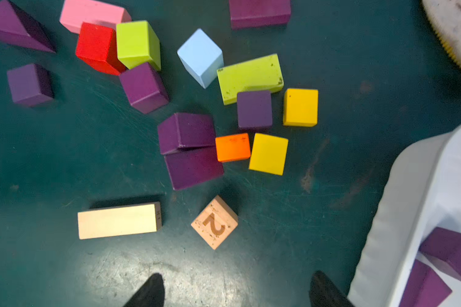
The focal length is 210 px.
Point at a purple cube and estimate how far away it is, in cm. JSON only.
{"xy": [254, 109], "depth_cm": 18.2}
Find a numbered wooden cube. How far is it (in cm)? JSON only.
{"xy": [214, 222], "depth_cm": 17.9}
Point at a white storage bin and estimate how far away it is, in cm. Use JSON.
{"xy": [399, 193], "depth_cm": 17.2}
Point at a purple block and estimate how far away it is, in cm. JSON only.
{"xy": [457, 255], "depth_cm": 17.2}
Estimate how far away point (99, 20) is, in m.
0.202
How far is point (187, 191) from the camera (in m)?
0.210
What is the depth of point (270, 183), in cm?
20.9
